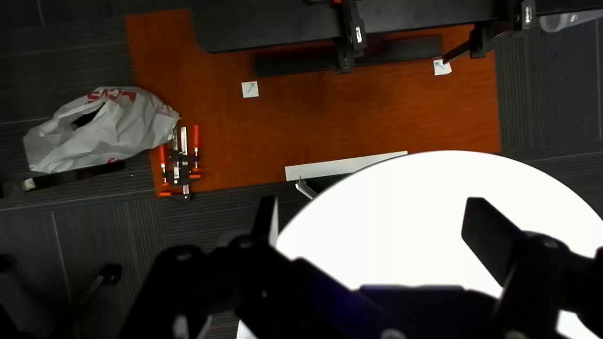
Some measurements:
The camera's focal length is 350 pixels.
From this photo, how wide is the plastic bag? I'd say 211 millimeters.
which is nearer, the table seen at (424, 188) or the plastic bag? The table is closer.
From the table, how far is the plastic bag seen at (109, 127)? Close to 804 millimeters.
